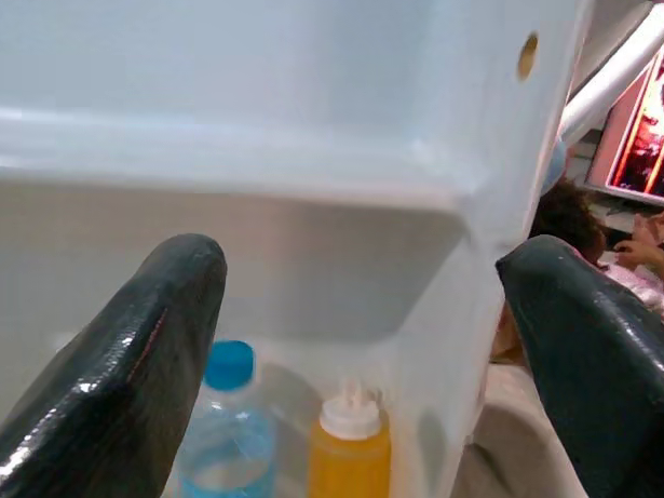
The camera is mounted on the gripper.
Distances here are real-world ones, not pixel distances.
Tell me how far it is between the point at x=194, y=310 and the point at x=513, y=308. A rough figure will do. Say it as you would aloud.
three inches

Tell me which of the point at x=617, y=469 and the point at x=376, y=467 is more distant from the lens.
the point at x=376, y=467

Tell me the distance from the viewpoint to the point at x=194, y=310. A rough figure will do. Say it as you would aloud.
three inches

